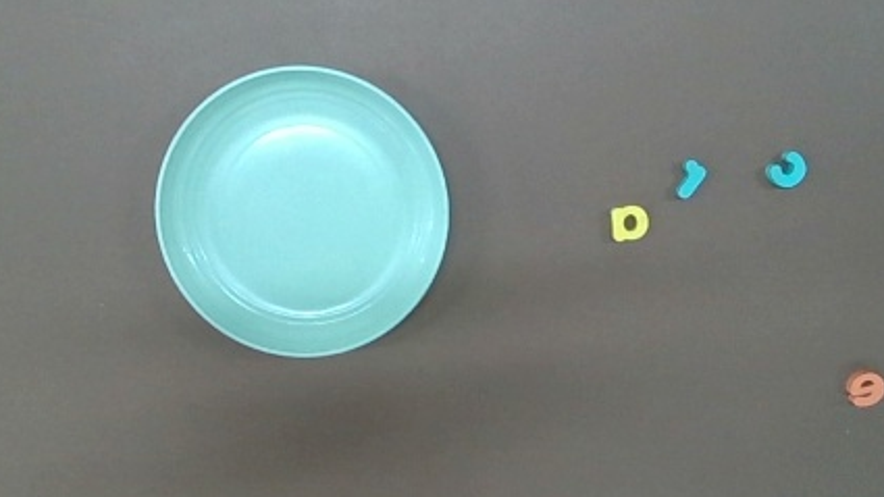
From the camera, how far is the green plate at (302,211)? 0.561 meters
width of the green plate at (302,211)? 0.200 meters
